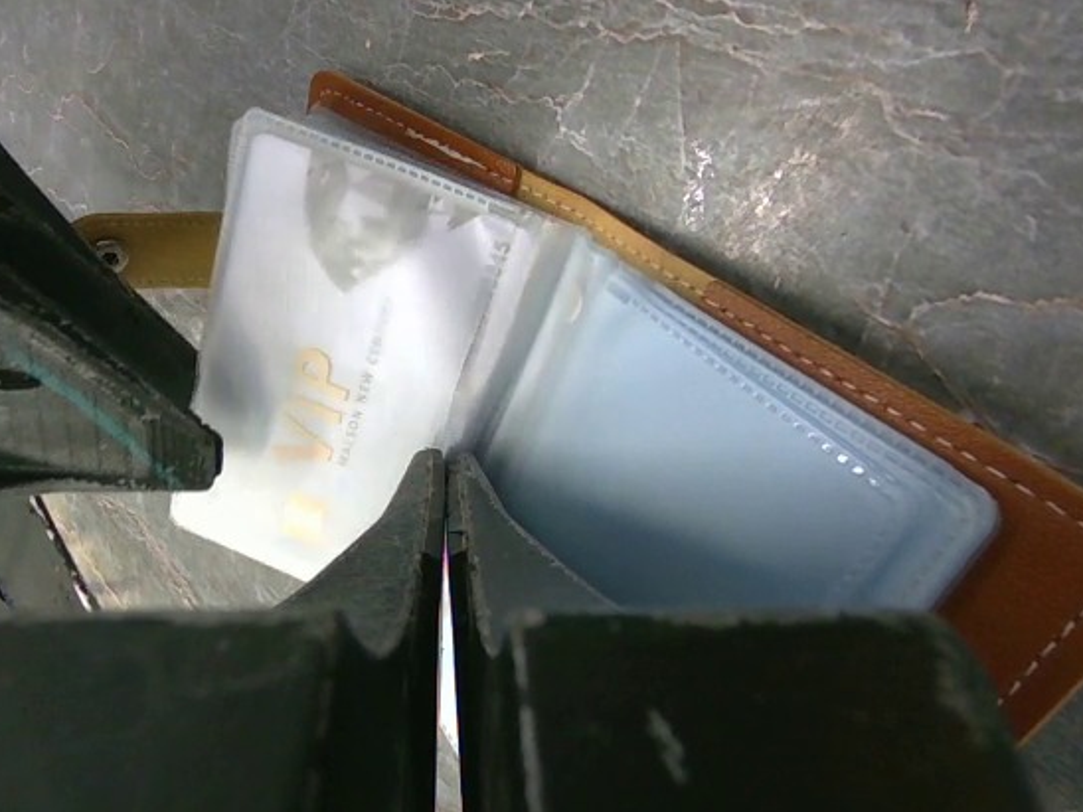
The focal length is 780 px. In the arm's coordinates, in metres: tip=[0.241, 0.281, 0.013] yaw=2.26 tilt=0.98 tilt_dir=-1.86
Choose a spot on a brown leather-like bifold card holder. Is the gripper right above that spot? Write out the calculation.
Brown leather-like bifold card holder: pixel (1020, 603)
Going straight down, the gripper lands at: (468, 462)
Error right in the image ≈ 0.091 m
Error up in the image ≈ -0.005 m
Image right, in the arm's axes = (cos(yaw), sin(yaw)) = (cos(2.26), sin(2.26)) = (-0.636, 0.772)
Image up, in the arm's axes = (-sin(yaw), cos(yaw)) = (-0.772, -0.636)
Move = error right × image right + error up × image up = 0.091 × (-0.636, 0.772) + (-0.005) × (-0.772, -0.636) = (-0.054, 0.073) m
New position = tip + move = (0.241, 0.281) + (-0.054, 0.073) = (0.187, 0.354) m
Distance to move = √((-0.054)² + 0.073²) = 0.091 m
Lined up (within 0.02 m)? 0.091 ≥ 0.02, so no
